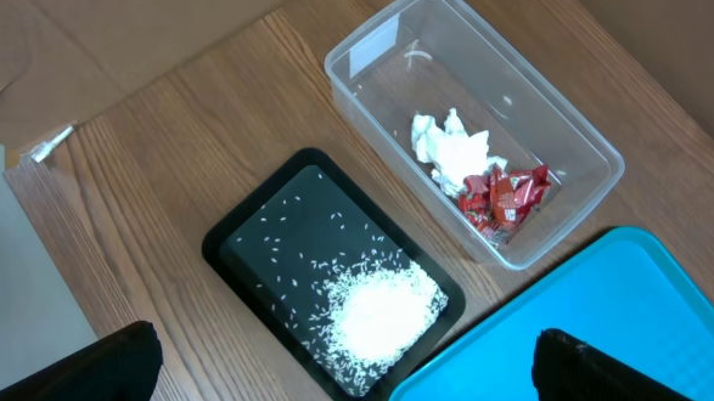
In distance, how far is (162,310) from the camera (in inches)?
18.29

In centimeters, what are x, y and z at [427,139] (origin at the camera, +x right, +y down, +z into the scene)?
(8.8, -7.7, 49.8)

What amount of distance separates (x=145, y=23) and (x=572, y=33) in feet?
1.895

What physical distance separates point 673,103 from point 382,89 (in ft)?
1.362

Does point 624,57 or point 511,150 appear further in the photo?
point 624,57

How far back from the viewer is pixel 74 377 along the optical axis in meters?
0.065

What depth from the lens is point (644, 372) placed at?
47.7cm

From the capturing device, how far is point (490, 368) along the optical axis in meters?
0.469

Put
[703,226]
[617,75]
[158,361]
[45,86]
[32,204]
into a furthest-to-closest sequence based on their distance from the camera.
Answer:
[617,75] → [703,226] → [32,204] → [45,86] → [158,361]

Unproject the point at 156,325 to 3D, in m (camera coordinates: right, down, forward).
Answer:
(-0.238, 0.148, 0.460)

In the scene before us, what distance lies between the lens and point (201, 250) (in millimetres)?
481

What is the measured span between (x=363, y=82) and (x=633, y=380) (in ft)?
1.691

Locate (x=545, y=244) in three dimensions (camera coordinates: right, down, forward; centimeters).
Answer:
(19.4, 4.6, 40.9)

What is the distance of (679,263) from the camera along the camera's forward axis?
513mm

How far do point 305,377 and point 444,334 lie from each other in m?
0.171

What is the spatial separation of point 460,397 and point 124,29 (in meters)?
0.570

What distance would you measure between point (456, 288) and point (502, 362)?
101 millimetres

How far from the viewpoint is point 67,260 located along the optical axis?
470 millimetres

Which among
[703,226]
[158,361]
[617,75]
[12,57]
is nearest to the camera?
[158,361]

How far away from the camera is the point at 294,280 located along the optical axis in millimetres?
479

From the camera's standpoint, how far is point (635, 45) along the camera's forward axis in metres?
0.582

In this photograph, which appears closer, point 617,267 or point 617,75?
point 617,267

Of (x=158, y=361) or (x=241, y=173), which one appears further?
(x=241, y=173)
